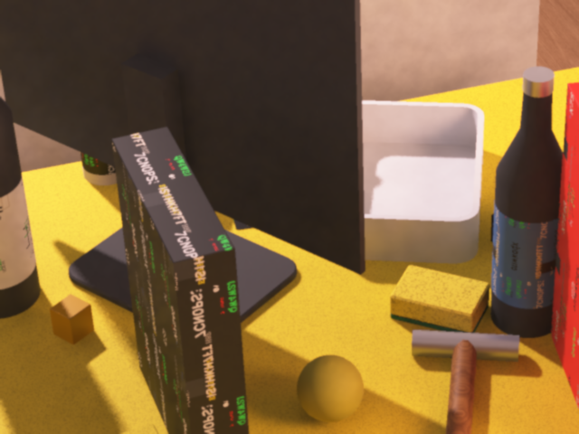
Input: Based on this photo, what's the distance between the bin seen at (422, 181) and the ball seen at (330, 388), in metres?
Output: 0.44
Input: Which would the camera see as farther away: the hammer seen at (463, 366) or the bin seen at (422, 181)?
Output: bin
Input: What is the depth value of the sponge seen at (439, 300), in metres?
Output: 1.78
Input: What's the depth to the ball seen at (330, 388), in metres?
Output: 1.64
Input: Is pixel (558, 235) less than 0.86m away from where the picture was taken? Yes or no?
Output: No
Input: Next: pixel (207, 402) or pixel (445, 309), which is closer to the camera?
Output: pixel (207, 402)
